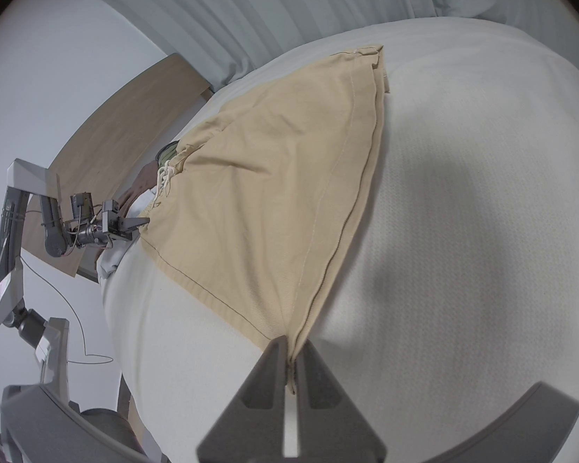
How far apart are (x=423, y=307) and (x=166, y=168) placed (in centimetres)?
49.3

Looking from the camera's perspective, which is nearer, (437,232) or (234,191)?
(437,232)

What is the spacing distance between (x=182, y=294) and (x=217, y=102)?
0.96 metres

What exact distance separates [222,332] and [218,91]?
1.54 meters

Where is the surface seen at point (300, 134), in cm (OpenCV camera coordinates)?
(1.0, -8.5, 14.9)

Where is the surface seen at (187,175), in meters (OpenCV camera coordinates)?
(-0.165, -0.093, 0.266)

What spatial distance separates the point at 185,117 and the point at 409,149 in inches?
54.37

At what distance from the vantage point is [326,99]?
14.0 centimetres

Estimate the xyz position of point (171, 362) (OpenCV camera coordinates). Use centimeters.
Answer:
(-10.8, 11.7, 12.1)

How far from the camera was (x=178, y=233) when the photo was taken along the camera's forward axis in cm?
19.4

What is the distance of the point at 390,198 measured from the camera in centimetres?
9.6

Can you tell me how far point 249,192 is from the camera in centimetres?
16.1

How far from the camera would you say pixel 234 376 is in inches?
3.56

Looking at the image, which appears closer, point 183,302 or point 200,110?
point 183,302

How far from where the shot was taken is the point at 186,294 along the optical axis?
0.499 ft

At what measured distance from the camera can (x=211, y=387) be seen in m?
0.09

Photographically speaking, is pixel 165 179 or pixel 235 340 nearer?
pixel 235 340

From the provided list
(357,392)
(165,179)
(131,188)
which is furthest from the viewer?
(131,188)

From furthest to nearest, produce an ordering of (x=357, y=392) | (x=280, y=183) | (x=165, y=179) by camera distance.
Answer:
(x=165, y=179) > (x=280, y=183) > (x=357, y=392)

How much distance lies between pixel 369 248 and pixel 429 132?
0.10m

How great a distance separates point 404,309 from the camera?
0.224ft

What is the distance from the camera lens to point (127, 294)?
244 mm

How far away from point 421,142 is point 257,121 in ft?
0.51
